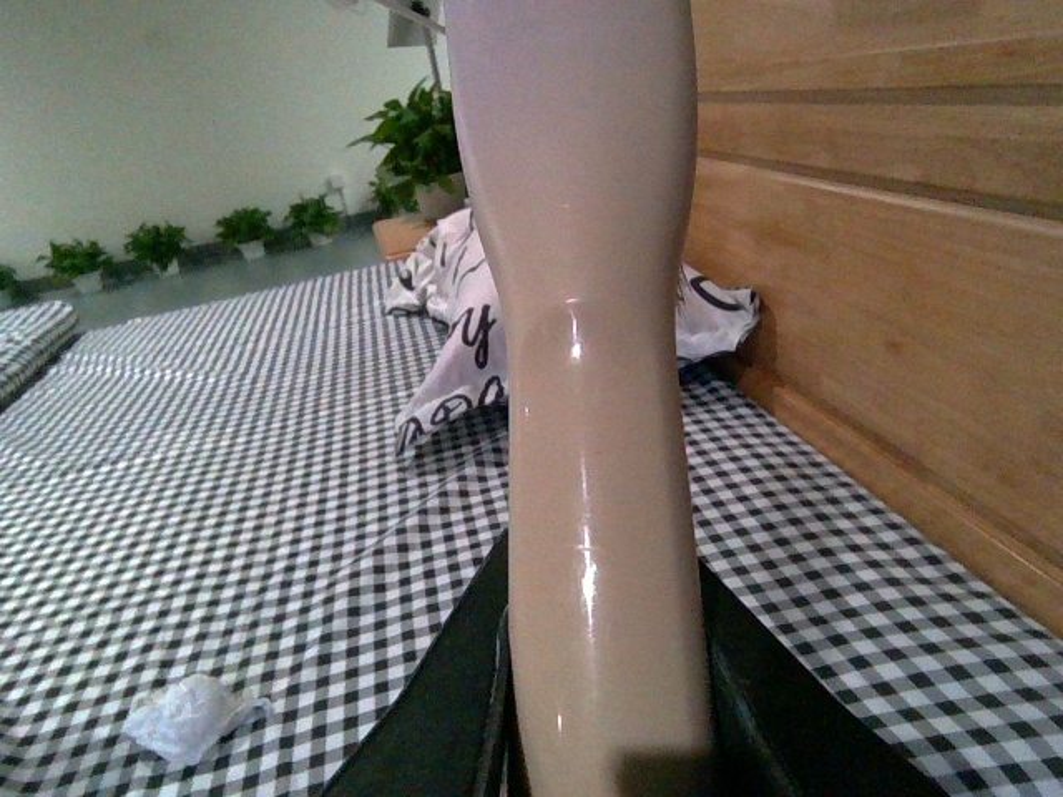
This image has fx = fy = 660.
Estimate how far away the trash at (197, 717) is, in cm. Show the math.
Real span ≈ 5.3 cm
Opposite edges: (177, 682), (215, 750)
Span in pixels = √((215 - 177)² + (750 - 682)²) = 78 px
Distance = focal length × real span / span in pixels = 660 × 5.3 / 78 = 44.8 cm
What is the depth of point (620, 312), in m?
0.089
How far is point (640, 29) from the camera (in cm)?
10.0
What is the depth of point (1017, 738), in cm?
35.6
